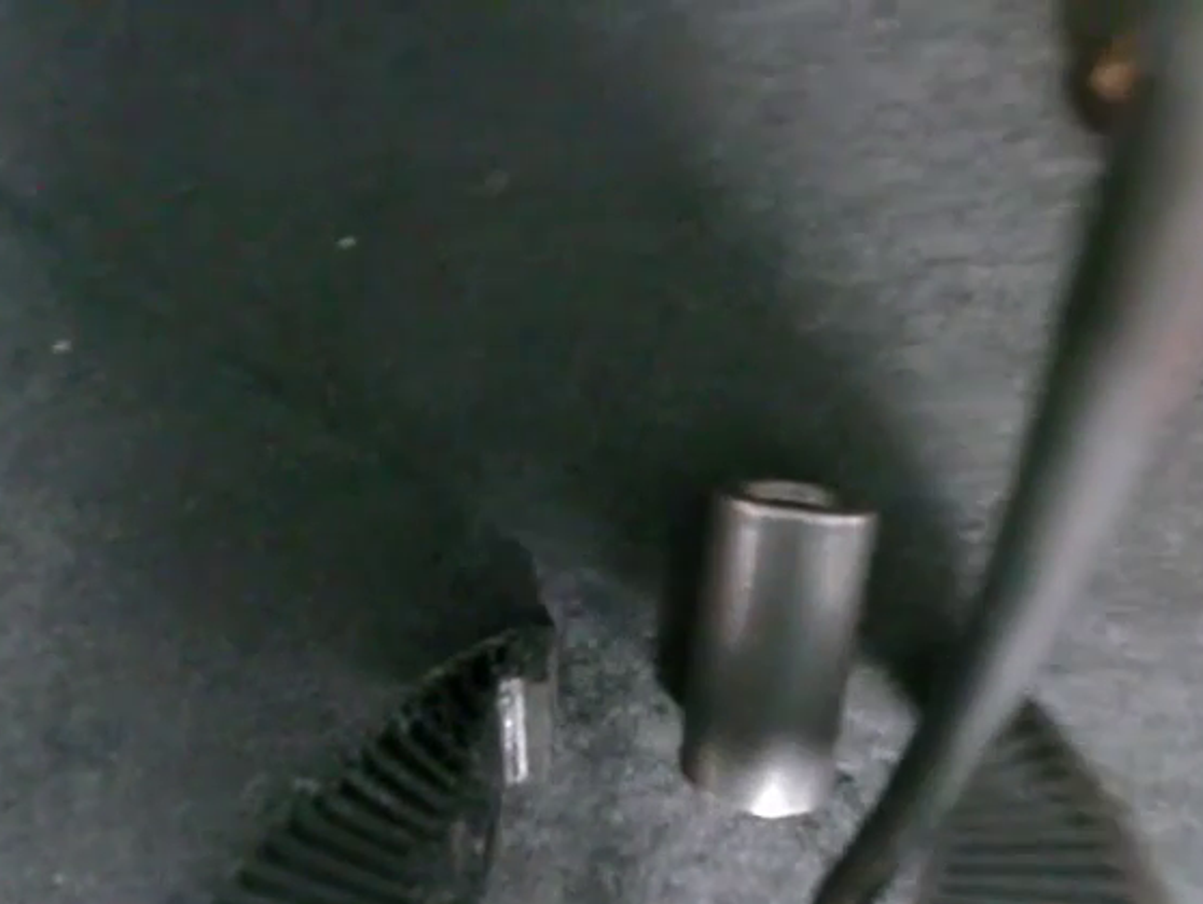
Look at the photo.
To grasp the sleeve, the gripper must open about 16 mm.
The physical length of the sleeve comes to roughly 34 mm.
